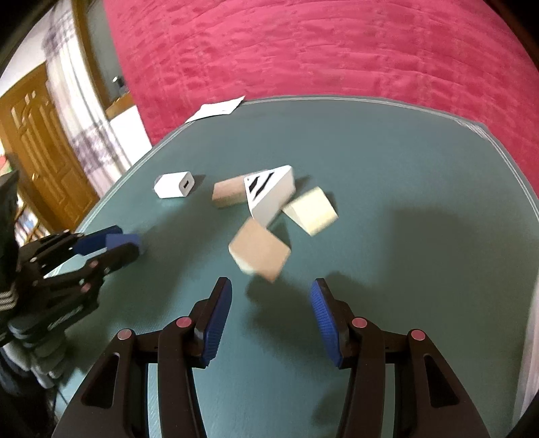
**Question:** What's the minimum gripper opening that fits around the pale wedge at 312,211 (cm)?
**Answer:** 3.2

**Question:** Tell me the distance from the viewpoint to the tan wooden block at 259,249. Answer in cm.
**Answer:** 14.3

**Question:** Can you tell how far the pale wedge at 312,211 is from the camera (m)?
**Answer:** 0.160

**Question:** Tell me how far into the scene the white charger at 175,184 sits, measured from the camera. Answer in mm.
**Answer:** 220

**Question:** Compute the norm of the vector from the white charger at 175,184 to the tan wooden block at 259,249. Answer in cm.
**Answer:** 14.3

